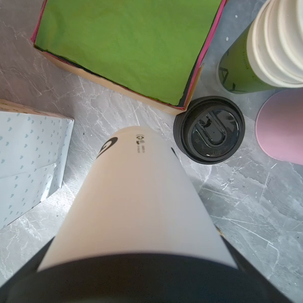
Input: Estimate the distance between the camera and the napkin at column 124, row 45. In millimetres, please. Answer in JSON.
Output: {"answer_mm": 220}
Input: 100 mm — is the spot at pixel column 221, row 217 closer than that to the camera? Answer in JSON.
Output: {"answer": false}
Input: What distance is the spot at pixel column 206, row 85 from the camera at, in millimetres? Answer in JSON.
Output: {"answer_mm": 277}
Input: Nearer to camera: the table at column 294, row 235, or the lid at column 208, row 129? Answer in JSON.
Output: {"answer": "lid"}
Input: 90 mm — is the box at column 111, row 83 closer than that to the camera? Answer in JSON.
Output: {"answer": false}
